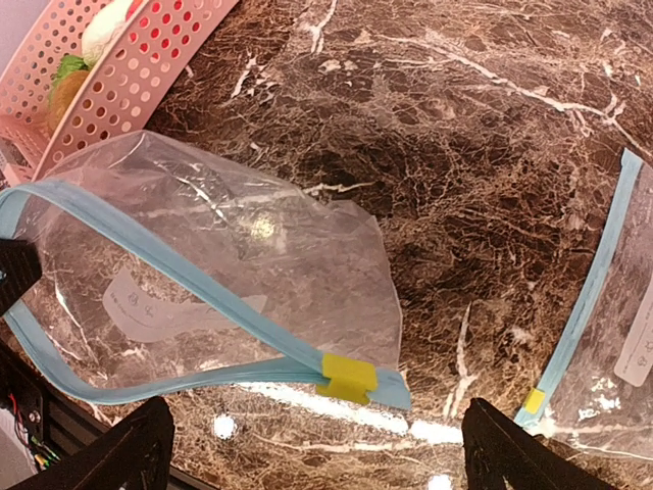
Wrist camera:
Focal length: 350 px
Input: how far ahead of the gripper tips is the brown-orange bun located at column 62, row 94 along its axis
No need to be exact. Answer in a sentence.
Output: Depth-wise, along the approach, the brown-orange bun located at column 62, row 94 lies in front of the fingers by 8 inches.
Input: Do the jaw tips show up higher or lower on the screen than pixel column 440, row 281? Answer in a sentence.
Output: In the image, the jaw tips appear lower than pixel column 440, row 281.
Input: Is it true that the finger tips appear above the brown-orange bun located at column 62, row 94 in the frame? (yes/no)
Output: No.
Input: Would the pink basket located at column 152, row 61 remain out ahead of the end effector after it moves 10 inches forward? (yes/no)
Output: no
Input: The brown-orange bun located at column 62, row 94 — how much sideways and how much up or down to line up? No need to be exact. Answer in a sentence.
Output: The in-plane displacement between the gripper axis and the brown-orange bun located at column 62, row 94 amounts to 9 inches to the left and 4 inches up.
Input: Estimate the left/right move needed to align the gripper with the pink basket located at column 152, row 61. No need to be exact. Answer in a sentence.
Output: The horizontal offset in the image from the tool tip to the pink basket located at column 152, row 61 is 5 inches to the left.
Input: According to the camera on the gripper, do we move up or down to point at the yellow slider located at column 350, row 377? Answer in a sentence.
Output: To point straight at the yellow slider located at column 350, row 377, the robot's hand shifts in its camera picture up.
